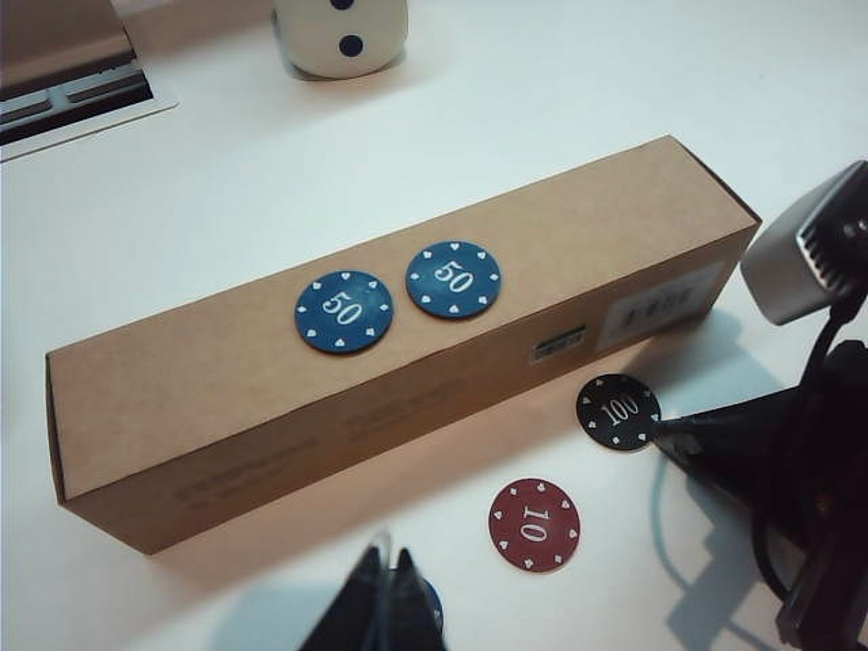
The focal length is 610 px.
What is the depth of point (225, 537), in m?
0.263
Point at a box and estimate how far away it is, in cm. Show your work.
Position in the image: (408, 341)
Endpoints: (53, 469), (757, 218)
Apparent size = √((757 − 53)² + (469 − 218)²) = 747 px
Real size ≈ 29.0 cm
Depth = focal length × real size ÷ apparent size = 610 × 29.0 ÷ 747 = 23.7 cm
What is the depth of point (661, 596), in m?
0.249
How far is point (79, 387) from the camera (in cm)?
22.8
